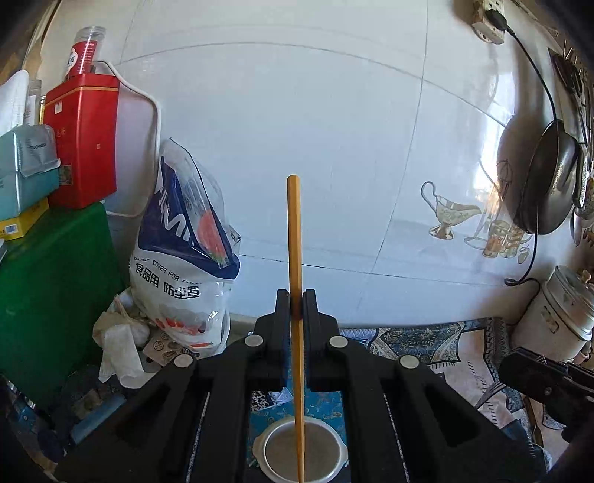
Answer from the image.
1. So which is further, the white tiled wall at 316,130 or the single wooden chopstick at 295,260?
the white tiled wall
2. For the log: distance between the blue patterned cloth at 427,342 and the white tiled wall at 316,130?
461 mm
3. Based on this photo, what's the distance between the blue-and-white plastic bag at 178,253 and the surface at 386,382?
209 mm
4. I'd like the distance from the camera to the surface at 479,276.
344 mm
